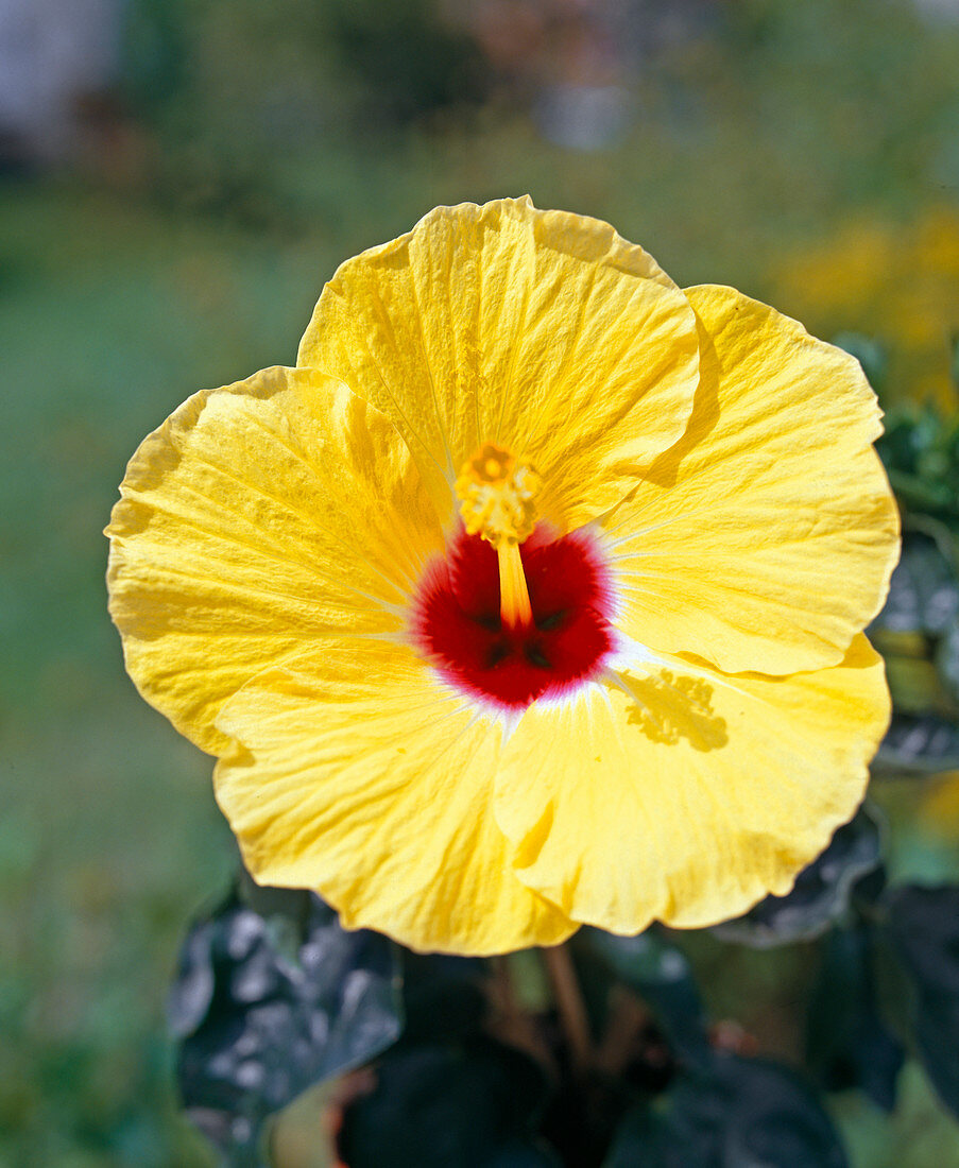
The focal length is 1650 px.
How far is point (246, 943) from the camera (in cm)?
35.9
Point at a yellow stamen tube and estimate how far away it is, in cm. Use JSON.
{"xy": [502, 520], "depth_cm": 29.2}
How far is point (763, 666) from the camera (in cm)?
27.9
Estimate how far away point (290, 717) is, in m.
0.276
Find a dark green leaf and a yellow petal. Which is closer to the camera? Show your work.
Dark green leaf: pixel (275, 1013), depth ≈ 34.8 cm
Yellow petal: pixel (515, 346), depth ≈ 28.9 cm
Depths: 28.9 < 34.8
Closer: yellow petal
